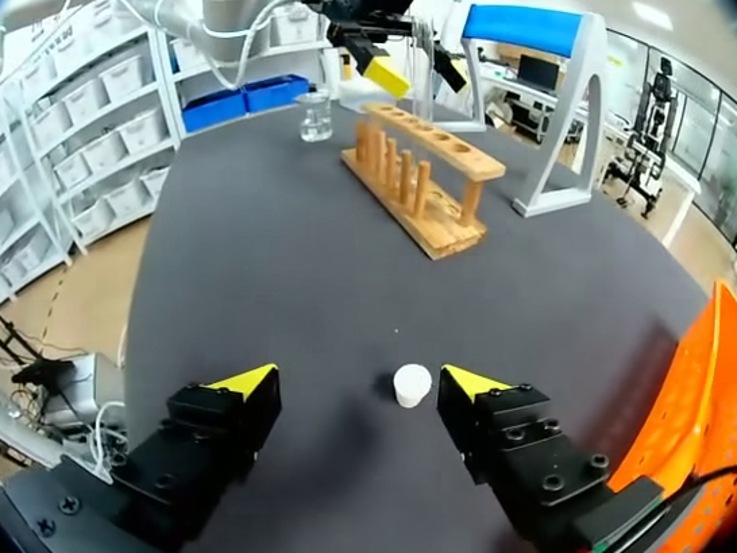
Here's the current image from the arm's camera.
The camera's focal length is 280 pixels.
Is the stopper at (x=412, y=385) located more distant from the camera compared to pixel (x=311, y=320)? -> No
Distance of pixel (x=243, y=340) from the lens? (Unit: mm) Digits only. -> 197
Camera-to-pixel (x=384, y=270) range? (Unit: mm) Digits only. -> 244
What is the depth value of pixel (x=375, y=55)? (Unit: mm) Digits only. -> 185
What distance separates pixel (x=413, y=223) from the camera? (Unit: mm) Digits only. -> 269
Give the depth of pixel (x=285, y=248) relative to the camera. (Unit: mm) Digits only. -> 265
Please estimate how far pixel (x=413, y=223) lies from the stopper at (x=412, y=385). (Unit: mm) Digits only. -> 166
